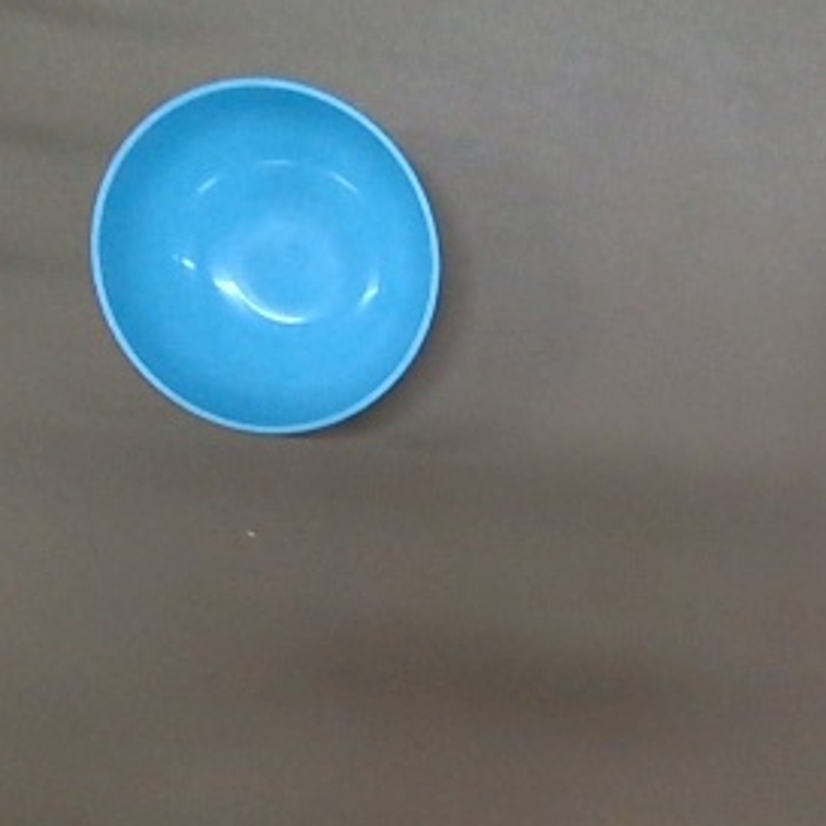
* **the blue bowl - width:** 13.4 cm
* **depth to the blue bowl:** 49.1 cm
